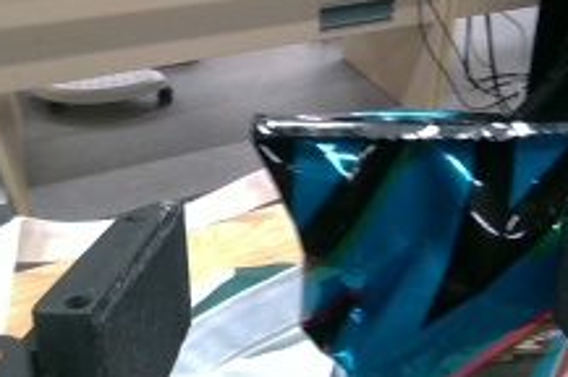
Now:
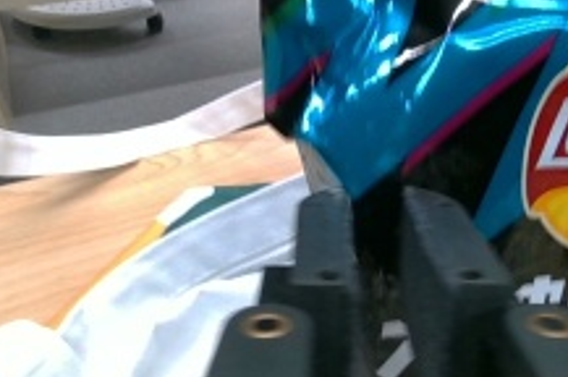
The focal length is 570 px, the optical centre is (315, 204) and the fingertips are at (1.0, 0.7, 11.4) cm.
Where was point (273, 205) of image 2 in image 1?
[291, 288]
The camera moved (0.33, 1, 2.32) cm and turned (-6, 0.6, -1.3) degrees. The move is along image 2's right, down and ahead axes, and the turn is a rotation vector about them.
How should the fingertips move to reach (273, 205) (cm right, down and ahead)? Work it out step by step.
Same point in image 1: (291, 288)
Lens distortion: small
With the camera's turn undone = (291, 288) rotated by (6, -0.6, 1.3) degrees = (284, 227)
Parallax in y = 227 - 205 = 22 px
Pixels from centre = 227 - 204 = 23 px
Depth = (focal length * move down - pixels from centre * move ahead) / parallax = (570 * 1 - 23 * 2.32) / 22 = (570 - 53.36) / 22 = 516.64 / 22 = 23.5 cm
Right of the camera = (x - centre x) * depth / focal length = (273 - 315) * 23.5 / 570 = -1.7 cm
Down from the camera = (y - centre y) * depth / focal length = (205 - 204) * 23.5 / 570 = 0.0 cm
Offset = (right, down, depth) - fingertips = (-1.7, 0.0, 23.5) - (1.0, 0.7, 11.4) = (-2.7, -0.7, 12.1) cm
If I closed now, would that point be between the fingertips? no
